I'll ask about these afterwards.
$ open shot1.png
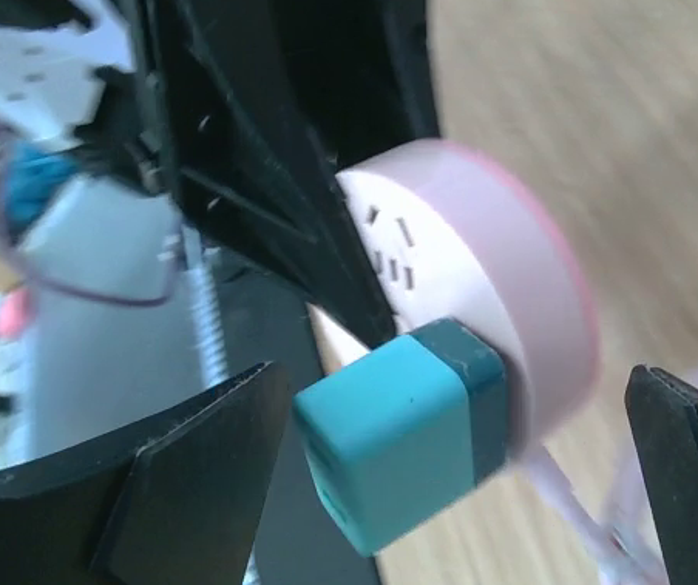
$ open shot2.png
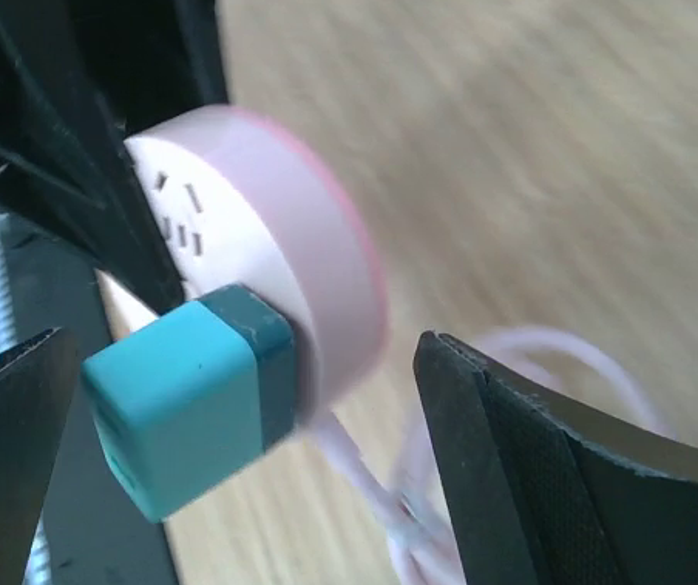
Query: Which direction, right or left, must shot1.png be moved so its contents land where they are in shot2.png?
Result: left
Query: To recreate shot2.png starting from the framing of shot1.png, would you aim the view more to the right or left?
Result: right
